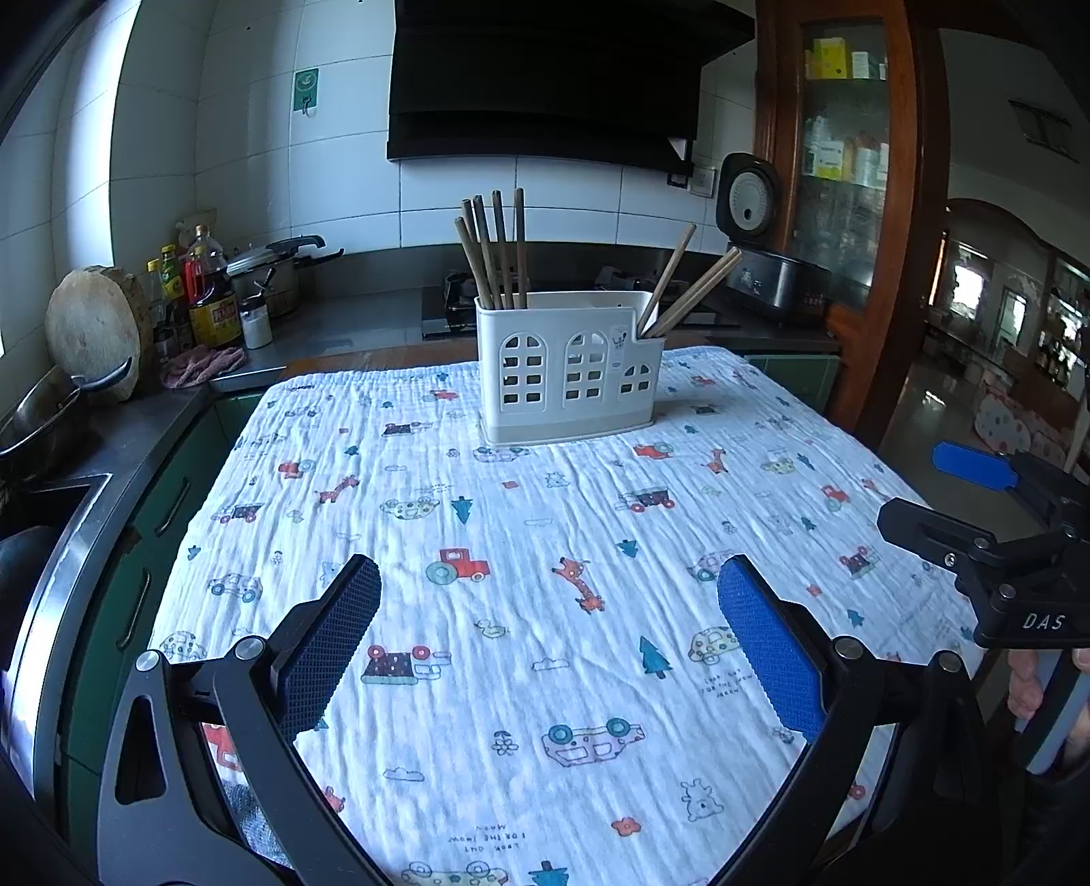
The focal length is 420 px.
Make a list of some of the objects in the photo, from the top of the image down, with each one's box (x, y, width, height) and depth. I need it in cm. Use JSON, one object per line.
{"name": "wooden chopstick", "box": [454, 217, 41, 93], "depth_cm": 30.5}
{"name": "sauce bottle", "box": [186, 225, 55, 123], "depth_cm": 65.0}
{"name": "pressure cooker", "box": [227, 235, 117, 83], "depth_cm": 74.8}
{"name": "wooden chopstick", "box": [642, 247, 100, 91], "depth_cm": 37.2}
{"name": "gas stove", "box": [422, 266, 294, 74], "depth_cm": 88.1}
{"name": "white plastic utensil holder", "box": [476, 290, 188, 156], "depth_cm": 40.0}
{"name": "white seasoning jar", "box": [240, 296, 32, 54], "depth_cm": 68.5}

